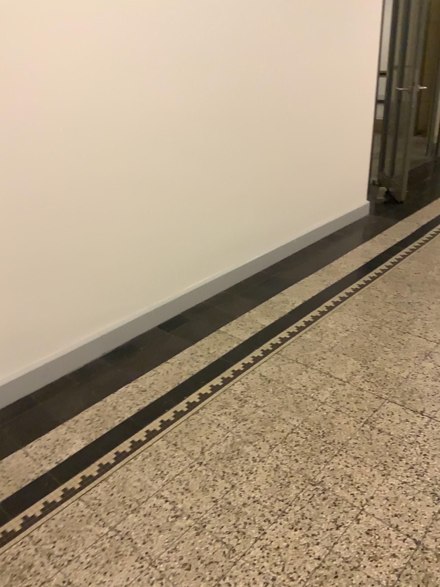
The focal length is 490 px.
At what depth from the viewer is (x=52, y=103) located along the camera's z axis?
2109 mm

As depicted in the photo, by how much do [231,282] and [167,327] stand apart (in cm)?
67

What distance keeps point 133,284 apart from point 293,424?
3.91 ft

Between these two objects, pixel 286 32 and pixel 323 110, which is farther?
pixel 323 110

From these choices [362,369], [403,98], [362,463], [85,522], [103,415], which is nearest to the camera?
[85,522]

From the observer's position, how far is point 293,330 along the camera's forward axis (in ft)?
9.18

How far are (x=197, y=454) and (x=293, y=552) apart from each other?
0.54 meters

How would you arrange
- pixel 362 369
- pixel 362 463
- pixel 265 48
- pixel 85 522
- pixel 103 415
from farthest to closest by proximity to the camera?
pixel 265 48
pixel 362 369
pixel 103 415
pixel 362 463
pixel 85 522

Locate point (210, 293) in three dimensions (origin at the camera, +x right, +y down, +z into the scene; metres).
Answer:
(-0.05, 0.04, 3.21)

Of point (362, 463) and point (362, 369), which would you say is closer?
point (362, 463)

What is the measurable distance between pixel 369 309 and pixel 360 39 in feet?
7.13

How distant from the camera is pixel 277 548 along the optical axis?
5.14 feet

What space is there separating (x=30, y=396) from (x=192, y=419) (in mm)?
811

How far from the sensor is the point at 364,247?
12.7 ft

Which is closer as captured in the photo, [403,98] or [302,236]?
[302,236]

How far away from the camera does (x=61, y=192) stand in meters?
2.26

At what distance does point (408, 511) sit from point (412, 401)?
587 mm

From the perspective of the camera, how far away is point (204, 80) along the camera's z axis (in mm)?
2713

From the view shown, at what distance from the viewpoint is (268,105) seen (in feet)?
10.4

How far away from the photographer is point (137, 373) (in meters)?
2.47

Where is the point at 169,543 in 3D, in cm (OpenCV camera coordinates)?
(-16, 83, 159)

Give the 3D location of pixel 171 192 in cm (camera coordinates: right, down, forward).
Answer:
(-27, -53, 277)

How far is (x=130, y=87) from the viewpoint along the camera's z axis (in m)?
2.37
